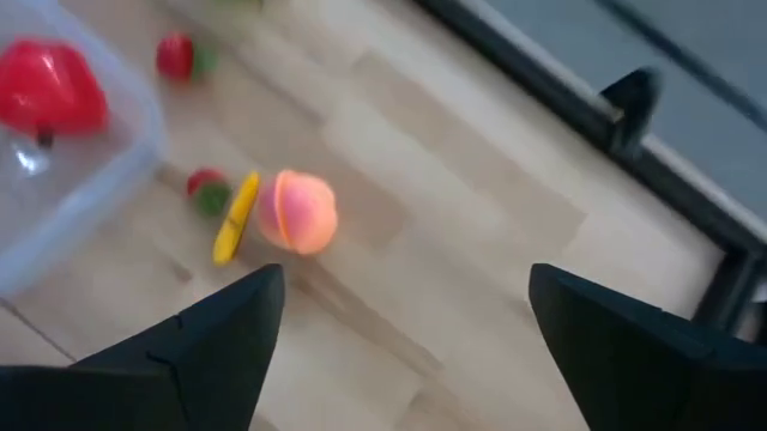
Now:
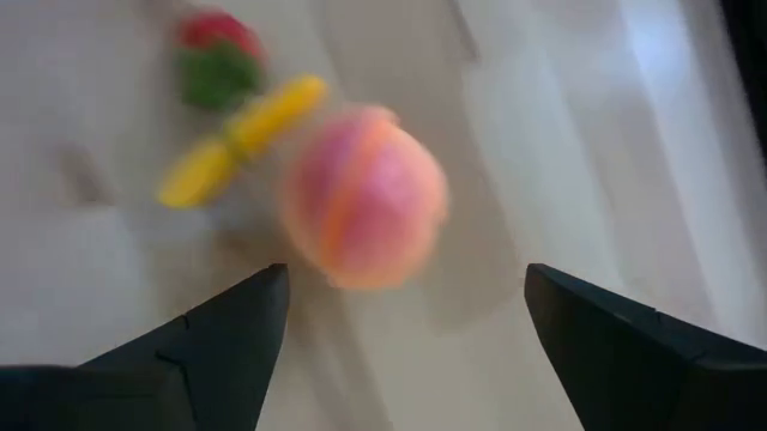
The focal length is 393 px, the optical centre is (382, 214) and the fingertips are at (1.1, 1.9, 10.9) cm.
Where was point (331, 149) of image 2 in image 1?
[270, 198]
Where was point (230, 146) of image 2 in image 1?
[232, 223]
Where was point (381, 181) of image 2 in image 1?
[295, 199]
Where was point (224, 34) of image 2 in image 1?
[206, 178]
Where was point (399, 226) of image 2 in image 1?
[312, 213]
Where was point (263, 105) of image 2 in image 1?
[237, 198]
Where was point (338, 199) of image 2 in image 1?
[281, 215]
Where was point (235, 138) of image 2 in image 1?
[232, 218]
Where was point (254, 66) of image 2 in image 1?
[224, 184]
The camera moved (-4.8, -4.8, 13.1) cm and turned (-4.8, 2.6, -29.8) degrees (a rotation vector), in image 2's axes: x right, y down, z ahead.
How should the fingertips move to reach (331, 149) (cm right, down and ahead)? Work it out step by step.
Same point in image 1: (270, 198)
Lens distortion: small
Corrected for the turn = (270, 198) rotated by (4.8, -2.6, 29.8) degrees = (282, 106)
Disparity in x = 282 − 331 = -49 px
Pixels from centre = 282 − 382 = -100 px
Depth = (focal length × move right − pixels from centre × move ahead) / disparity = (393 × (-4.8) − (-100) × 13.1) / (-49) = (-1886.4 − (-1310)) / (-49) = -576.4 / (-49) = 11.8 cm
Right of the camera = (x − centre x) × depth / focal length = (331 − 382) × 11.8 / 393 = -1.5 cm
Down from the camera = (y − centre y) × depth / focal length = (149 − 214) × 11.8 / 393 = -2.0 cm
From the fingertips = (right, down, depth) − fingertips = (-1.5, -2.0, 11.8) − (1.1, 1.9, 10.9) = (-2.6, -3.9, 0.9) cm
Between the fingers? no
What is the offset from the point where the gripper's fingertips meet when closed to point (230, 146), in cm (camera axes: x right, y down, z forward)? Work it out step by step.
Same point in image 1: (232, 223)
Lens distortion: small
Corrected for the turn = (232, 223) rotated by (4.8, -2.6, 29.8) degrees = (235, 109)
Disparity in y = 109 − 146 = -37 px
Pixels from centre = 109 − 214 = -105 px
Depth = (focal length × move down − pixels from centre × move ahead) / disparity = (393 × (-4.8) − (-105) × 13.1) / (-37) = (-1886.4 − (-1375.5)) / (-37) = -510.9 / (-37) = 13.8 cm
Right of the camera = (x − centre x) × depth / focal length = (230 − 382) × 13.8 / 393 = -5.3 cm
Down from the camera = (y − centre y) × depth / focal length = (146 − 214) × 13.8 / 393 = -2.4 cm
From the fingertips = (right, down, depth) − fingertips = (-5.3, -2.4, 13.8) − (1.1, 1.9, 10.9) = (-6.4, -4.3, 2.9) cm
Between the fingers? no
